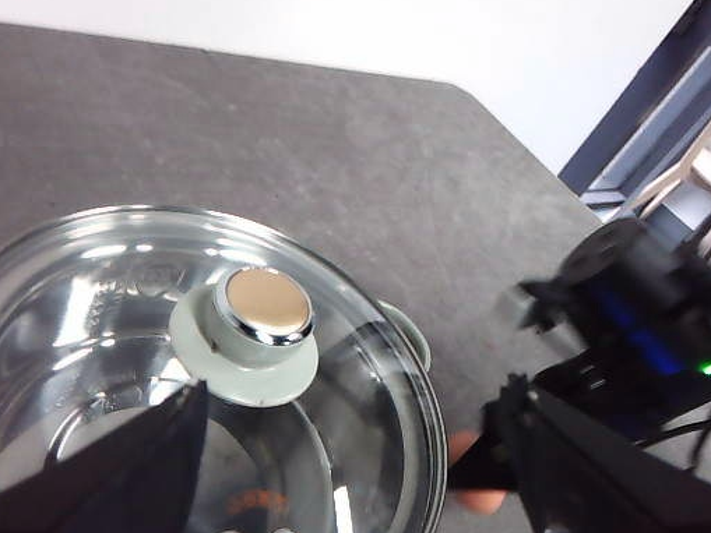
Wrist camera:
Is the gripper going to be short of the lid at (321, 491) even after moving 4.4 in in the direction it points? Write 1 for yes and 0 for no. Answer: 1
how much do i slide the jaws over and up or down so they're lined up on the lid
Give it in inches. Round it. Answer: 1 in to the left, 7 in down
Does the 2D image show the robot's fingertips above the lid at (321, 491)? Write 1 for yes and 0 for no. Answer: 1
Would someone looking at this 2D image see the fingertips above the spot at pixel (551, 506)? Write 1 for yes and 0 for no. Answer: 1
